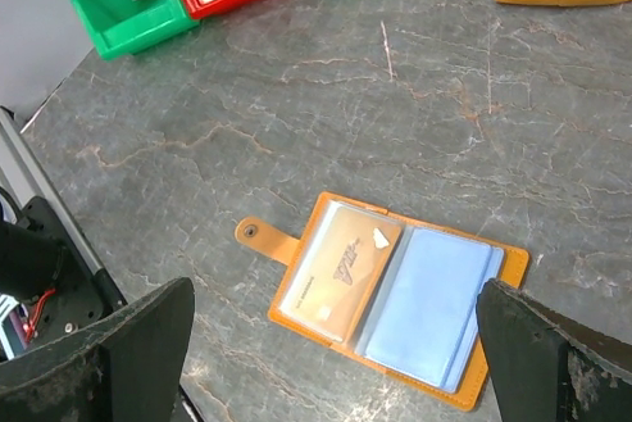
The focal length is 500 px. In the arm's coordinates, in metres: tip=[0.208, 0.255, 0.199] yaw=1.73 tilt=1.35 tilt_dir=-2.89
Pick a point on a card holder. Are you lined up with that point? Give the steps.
Card holder: at (292, 252)
Where the gripper would land if lowered straight down: (454, 379)
Gap right in the image ≈ -0.113 m
Gap up in the image ≈ 0.103 m
Image right, in the arm's axes = (cos(yaw), sin(yaw)) = (cos(1.73), sin(1.73)) = (-0.159, 0.987)
Image up, in the arm's axes = (-sin(yaw), cos(yaw)) = (-0.987, -0.159)
Move = gap right · image right + gap up · image up = -0.113 · (-0.159, 0.987) + 0.103 · (-0.987, -0.159) = (-0.084, -0.128) m
Goal = tip + move = (0.208, 0.255) + (-0.084, -0.128) = (0.124, 0.127) m
Distance to move = √((-0.084)² + (-0.128)²) = 0.153 m
Lined up (within 0.02 m)? 0.153 ≥ 0.02, so no
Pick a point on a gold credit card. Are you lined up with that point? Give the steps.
Gold credit card: at (351, 243)
Where the gripper would land if lowered straight down: (454, 379)
Gap right in the image ≈ -0.061 m
Gap up in the image ≈ 0.098 m
Image right, in the arm's axes = (cos(yaw), sin(yaw)) = (cos(1.73), sin(1.73)) = (-0.159, 0.987)
Image up, in the arm's axes = (-sin(yaw), cos(yaw)) = (-0.987, -0.159)
Move = gap right · image right + gap up · image up = -0.061 · (-0.159, 0.987) + 0.098 · (-0.987, -0.159) = (-0.087, -0.076) m
Goal = tip + move = (0.208, 0.255) + (-0.087, -0.076) = (0.121, 0.179) m
Distance to move = √((-0.087)² + (-0.076)²) = 0.116 m
Lined up (within 0.02 m)? 0.116 ≥ 0.02, so no
